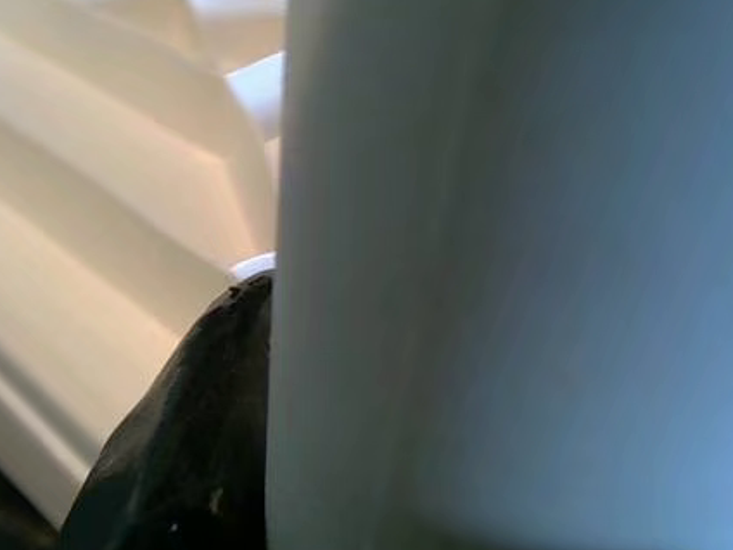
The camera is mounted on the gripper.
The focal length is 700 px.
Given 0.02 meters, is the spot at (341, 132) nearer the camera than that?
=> no
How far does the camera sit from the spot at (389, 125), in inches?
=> 1.9 inches
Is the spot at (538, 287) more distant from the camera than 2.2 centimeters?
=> yes
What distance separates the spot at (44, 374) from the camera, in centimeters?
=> 14.6 centimeters
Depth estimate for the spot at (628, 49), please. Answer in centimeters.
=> 4.2 centimeters
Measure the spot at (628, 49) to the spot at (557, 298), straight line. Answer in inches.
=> 0.7 inches
